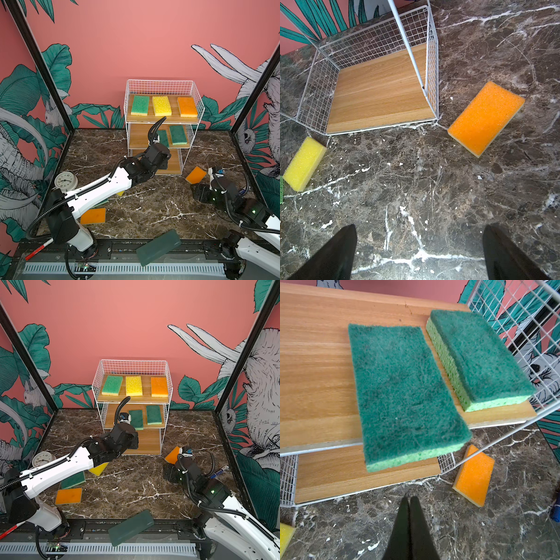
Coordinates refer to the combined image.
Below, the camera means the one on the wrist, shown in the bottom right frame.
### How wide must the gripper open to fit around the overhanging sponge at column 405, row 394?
Width-wise, the overhanging sponge at column 405, row 394 comes in at 67 mm.

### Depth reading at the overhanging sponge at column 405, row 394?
In camera coordinates, the overhanging sponge at column 405, row 394 has a depth of 112 mm.

